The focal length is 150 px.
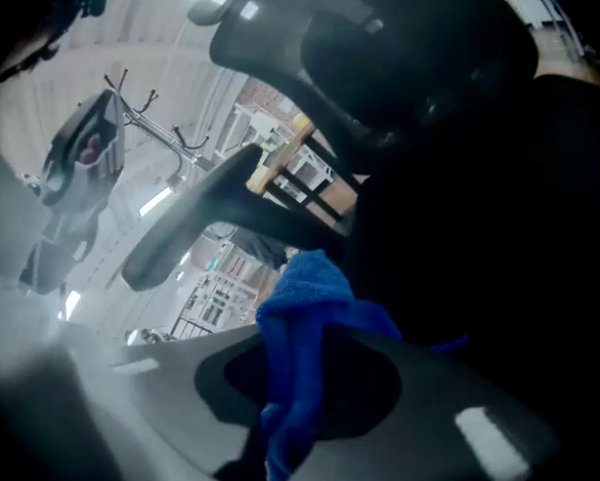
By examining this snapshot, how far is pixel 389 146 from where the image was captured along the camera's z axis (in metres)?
0.257

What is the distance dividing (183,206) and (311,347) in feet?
0.541

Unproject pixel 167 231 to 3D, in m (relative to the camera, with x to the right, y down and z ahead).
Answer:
(-0.124, -0.009, 0.120)

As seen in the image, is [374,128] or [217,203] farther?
[374,128]

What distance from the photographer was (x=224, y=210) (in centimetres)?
18.7

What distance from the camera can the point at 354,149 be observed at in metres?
0.281

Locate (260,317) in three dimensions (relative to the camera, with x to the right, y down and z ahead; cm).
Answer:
(-2.3, 4.5, 8.4)

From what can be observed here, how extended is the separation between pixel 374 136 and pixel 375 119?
0.036 m

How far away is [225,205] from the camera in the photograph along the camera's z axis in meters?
0.186

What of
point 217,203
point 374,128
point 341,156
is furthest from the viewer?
point 341,156

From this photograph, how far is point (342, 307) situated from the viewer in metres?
0.094

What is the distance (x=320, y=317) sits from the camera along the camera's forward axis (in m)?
0.090

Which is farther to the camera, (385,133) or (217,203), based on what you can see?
(385,133)

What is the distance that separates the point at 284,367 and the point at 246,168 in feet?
0.735

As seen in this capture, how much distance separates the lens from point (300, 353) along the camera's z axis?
8.1 centimetres

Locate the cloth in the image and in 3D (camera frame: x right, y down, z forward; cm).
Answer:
(305, 314), at (0.3, 4.5, 8.9)

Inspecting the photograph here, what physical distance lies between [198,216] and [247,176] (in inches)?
3.98

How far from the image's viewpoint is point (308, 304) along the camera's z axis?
3.44 inches
